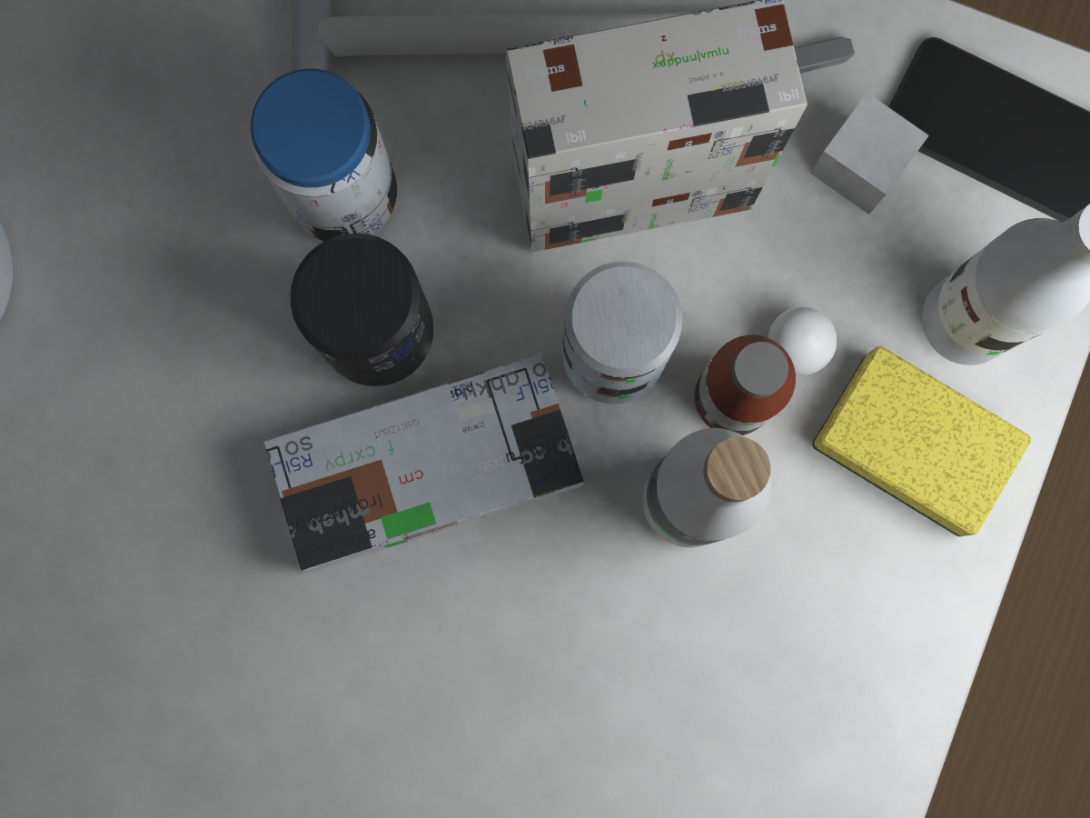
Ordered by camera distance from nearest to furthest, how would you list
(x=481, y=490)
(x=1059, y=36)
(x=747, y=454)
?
(x=747, y=454), (x=481, y=490), (x=1059, y=36)

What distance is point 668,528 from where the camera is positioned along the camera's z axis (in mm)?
815

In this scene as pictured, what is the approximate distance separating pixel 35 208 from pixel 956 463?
0.61m

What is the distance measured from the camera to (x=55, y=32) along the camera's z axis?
3.078ft

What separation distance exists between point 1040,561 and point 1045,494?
0.08m

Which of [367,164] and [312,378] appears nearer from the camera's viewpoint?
[367,164]

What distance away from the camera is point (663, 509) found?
0.77 m

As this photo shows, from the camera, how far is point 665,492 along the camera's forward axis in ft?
2.48

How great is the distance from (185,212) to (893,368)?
0.46 meters

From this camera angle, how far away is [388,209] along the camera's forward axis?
903mm

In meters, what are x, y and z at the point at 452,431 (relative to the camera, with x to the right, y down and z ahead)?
(-0.056, 0.014, 0.868)

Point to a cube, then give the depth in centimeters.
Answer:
(868, 154), 87.9 centimeters

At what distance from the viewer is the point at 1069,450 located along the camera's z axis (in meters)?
1.79

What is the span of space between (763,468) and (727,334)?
10.03 inches

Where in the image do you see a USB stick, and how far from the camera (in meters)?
(824, 54), 0.927 meters

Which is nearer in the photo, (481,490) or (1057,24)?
(481,490)

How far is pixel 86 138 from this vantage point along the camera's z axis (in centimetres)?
92.9

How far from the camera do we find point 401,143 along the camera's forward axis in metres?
0.93

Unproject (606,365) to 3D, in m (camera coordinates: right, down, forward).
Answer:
(0.034, -0.024, 0.786)
